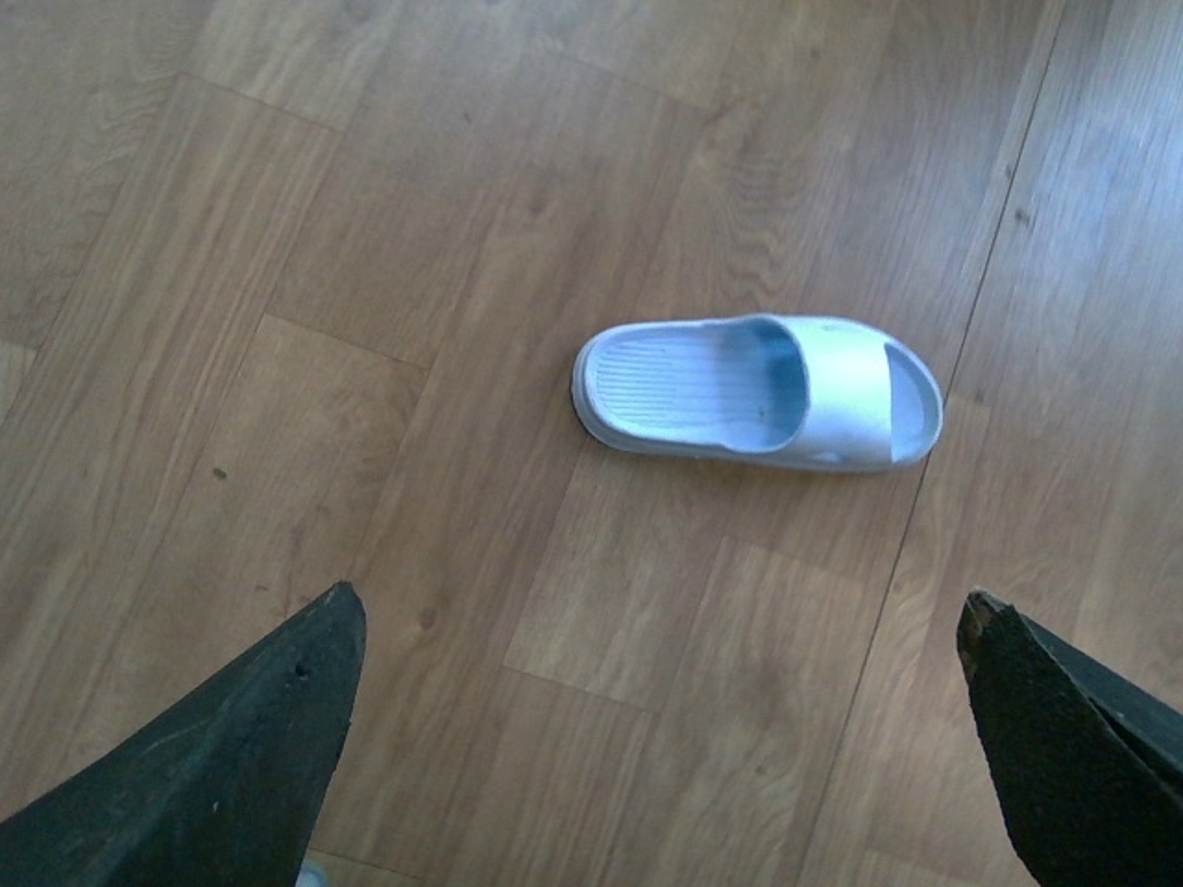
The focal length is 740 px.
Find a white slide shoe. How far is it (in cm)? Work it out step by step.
Position in the image: (766, 388)
Opposite edges: (573, 384), (940, 398)
Size in pixels = √((940 − 573)² + (398 − 384)²) = 367 px
Physical size ≈ 24.2 cm
Depth = focal length × physical size ÷ size in pixels = 740 × 24.2 ÷ 367 = 48.8 cm
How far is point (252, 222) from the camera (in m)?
0.457
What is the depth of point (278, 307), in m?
0.454
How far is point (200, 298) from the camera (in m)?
0.448
